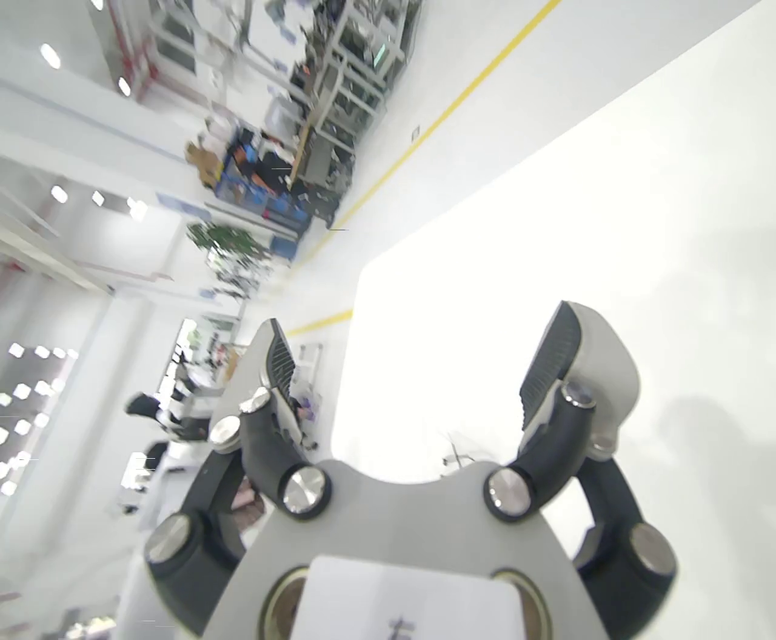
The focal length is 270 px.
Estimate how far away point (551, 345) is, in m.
0.094
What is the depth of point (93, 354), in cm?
491.8
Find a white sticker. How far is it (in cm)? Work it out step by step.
Position in the image: (348, 599)
Edge pixels: (302, 598), (519, 598)
Apparent span = 519 − 302 = 217 px
True span ≈ 3.5 cm
Distance from the camera = focal length × true span / apparent span = 270 × 3.5 / 217 = 4.4 cm
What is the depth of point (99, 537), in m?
4.282
